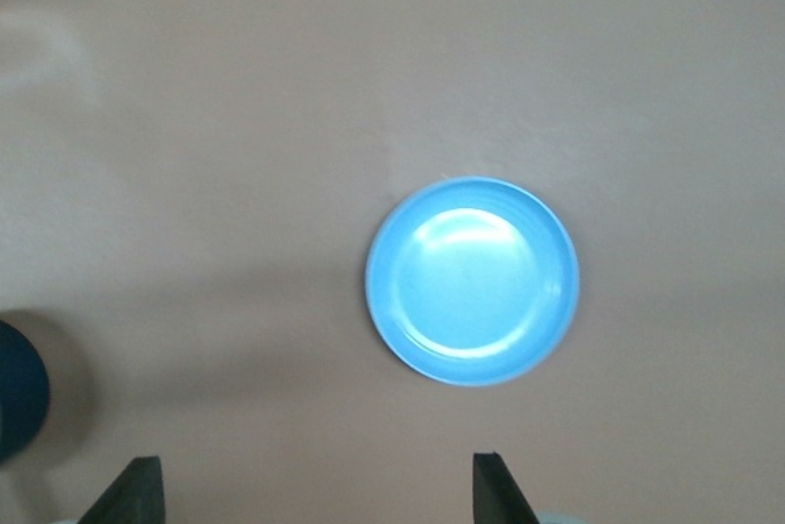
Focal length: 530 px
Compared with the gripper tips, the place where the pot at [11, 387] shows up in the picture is higher.
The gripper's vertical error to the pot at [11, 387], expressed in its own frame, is 3.3 inches down.
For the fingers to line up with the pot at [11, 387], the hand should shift 11.9 inches to the left.
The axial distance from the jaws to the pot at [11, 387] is 12.4 inches.
